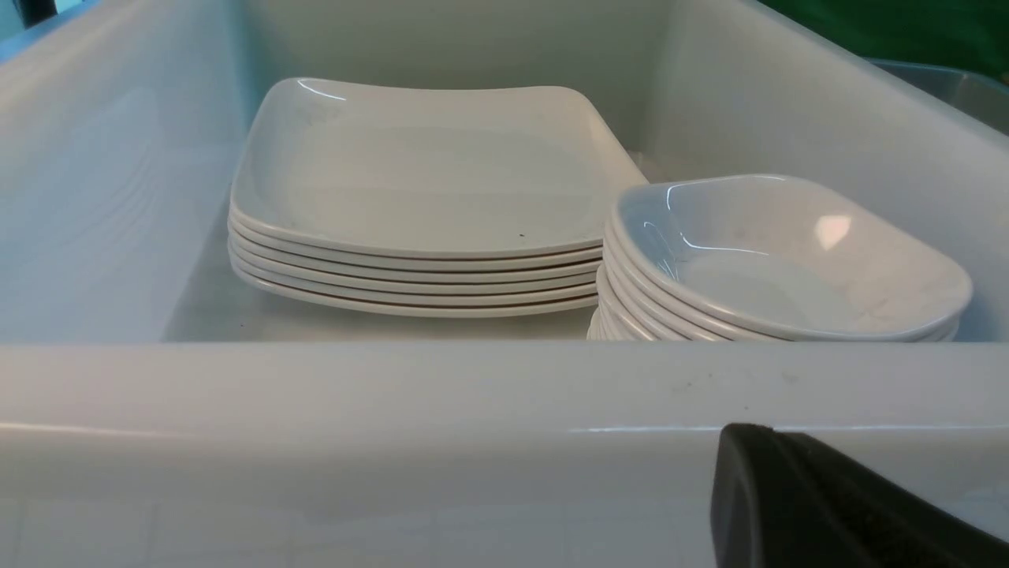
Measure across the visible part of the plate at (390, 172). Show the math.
Physical size ~ 23.5 cm
Edges: (239, 164), (643, 177)
Size in pixels = sqrt((643 - 239)**2 + (177 - 164)**2) = 404 px
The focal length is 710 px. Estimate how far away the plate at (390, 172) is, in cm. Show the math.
Distance = focal length * physical size / size in pixels = 710 * 23.5 / 404 = 41.3 cm
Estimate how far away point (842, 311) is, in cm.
28.6
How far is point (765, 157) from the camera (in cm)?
43.4
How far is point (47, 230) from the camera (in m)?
0.264
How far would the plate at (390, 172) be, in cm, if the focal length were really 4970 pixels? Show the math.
Distance = focal length * physical size / size in pixels = 4970 * 23.5 / 404 = 289.1 cm
